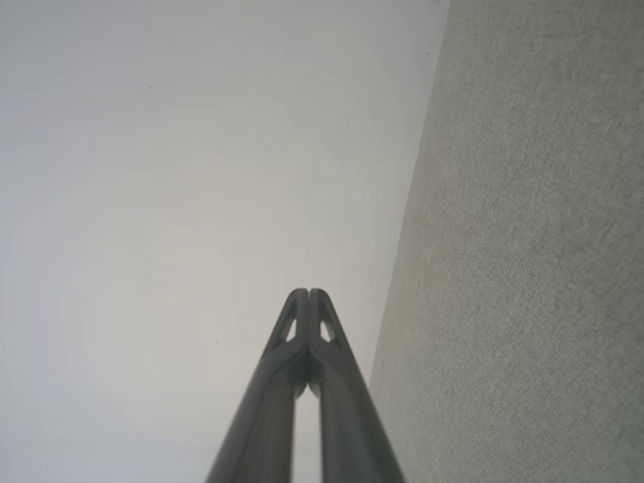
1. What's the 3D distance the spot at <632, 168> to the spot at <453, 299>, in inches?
6.3in.
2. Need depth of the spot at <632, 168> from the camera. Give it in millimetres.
127mm.
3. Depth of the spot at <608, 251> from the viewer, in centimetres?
13.7cm.
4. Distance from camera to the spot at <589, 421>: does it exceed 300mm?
No.
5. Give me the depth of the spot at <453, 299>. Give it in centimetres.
26.7cm.
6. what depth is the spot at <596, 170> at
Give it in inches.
5.6in.
